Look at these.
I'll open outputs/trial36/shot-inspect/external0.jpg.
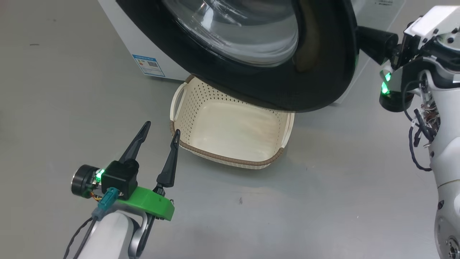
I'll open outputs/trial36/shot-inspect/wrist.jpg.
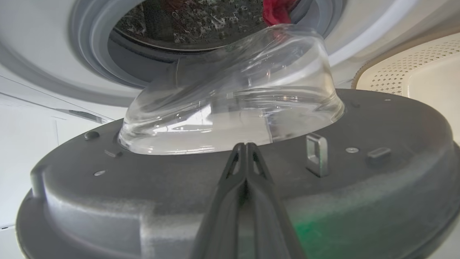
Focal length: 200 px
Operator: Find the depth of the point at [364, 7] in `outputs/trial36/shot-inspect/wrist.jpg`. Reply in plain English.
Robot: The point at [364, 7] in `outputs/trial36/shot-inspect/wrist.jpg` sits 8.0 inches from the camera.
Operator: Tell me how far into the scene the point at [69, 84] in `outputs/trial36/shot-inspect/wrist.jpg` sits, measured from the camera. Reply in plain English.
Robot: Measured from the camera, the point at [69, 84] in `outputs/trial36/shot-inspect/wrist.jpg` is 10.6 inches away.
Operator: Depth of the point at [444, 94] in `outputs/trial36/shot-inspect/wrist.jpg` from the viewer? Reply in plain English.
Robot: In camera coordinates, the point at [444, 94] in `outputs/trial36/shot-inspect/wrist.jpg` has a depth of 13.9 inches.
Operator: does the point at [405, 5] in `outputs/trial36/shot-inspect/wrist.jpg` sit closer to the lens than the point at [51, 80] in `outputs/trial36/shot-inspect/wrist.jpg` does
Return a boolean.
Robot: true
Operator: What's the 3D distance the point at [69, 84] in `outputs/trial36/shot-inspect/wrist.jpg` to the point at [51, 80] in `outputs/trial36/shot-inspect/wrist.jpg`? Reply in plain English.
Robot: The vector from the point at [69, 84] in `outputs/trial36/shot-inspect/wrist.jpg` to the point at [51, 80] in `outputs/trial36/shot-inspect/wrist.jpg` has a length of 0.8 inches.
